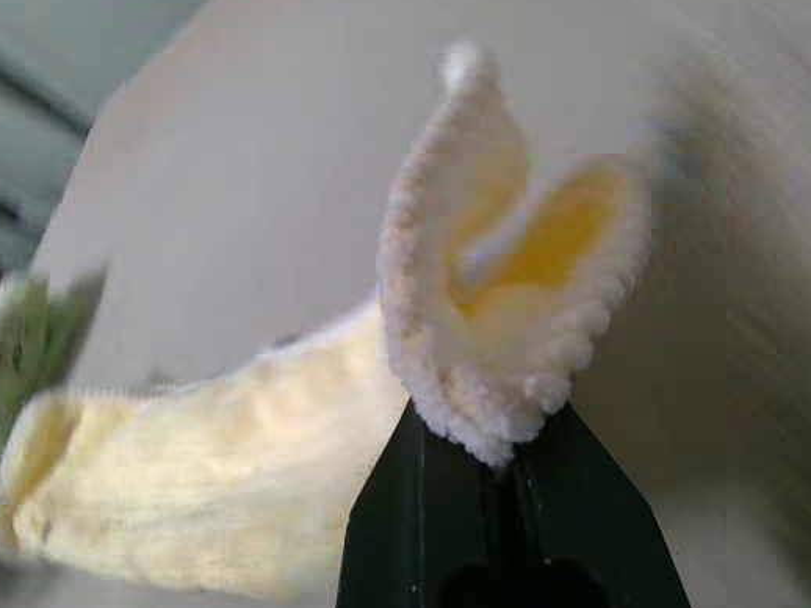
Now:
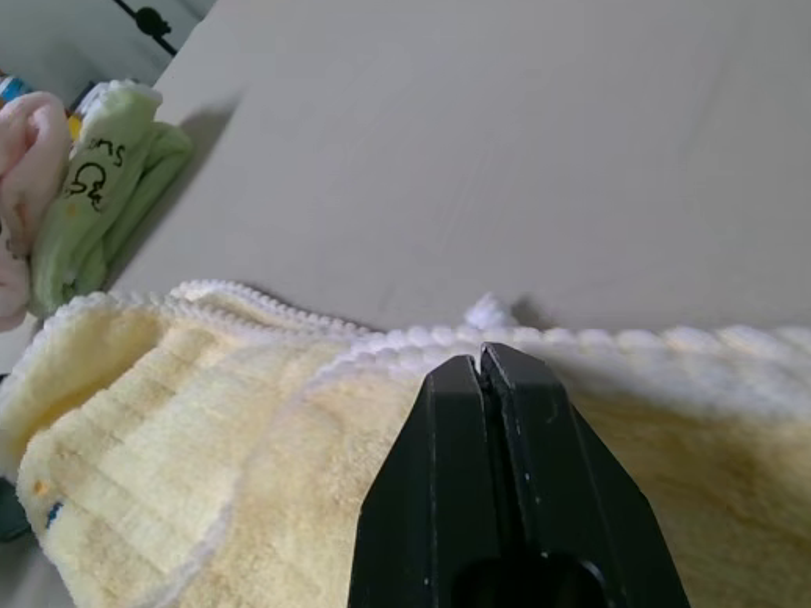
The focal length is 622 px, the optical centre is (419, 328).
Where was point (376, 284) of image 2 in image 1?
[218, 349]
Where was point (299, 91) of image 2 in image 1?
[149, 248]
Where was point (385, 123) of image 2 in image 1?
[206, 257]
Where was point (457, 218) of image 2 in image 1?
[250, 300]
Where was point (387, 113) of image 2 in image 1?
[205, 251]
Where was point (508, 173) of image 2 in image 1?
[268, 269]
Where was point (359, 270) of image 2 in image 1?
[208, 345]
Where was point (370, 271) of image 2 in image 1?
[214, 344]
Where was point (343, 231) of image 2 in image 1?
[195, 327]
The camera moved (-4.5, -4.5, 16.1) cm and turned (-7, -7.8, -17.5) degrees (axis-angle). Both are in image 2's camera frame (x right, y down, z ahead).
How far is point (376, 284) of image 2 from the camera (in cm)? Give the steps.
Same point in image 1: (218, 349)
Lens distortion: small
With the camera's turn undone = (218, 349) rotated by (7, 7.8, 17.5) degrees = (320, 227)
Parallax in y = 227 - 284 = -57 px
Pixels from centre = 227 - 328 = -101 px
Depth = (focal length * move down - pixels from centre * move ahead) / parallax = (622 * (-4.5) - (-101) * 16.1) / (-57) = (-2799 - (-1626.1)) / (-57) = -1172.9 / (-57) = 20.6 cm
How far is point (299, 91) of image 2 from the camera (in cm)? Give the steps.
Same point in image 1: (149, 248)
Lens distortion: small
With the camera's turn undone = (149, 248) rotated by (7, 7.8, 17.5) degrees = (284, 111)
Parallax in y = 111 - 91 = 20 px
Pixels from centre = 111 - 328 = -217 px
Depth = (focal length * move down - pixels from centre * move ahead) / parallax = (622 * (-4.5) - (-217) * 16.1) / 20 = (-2799 - (-3493.7)) / 20 = 694.7 / 20 = 34.7 cm
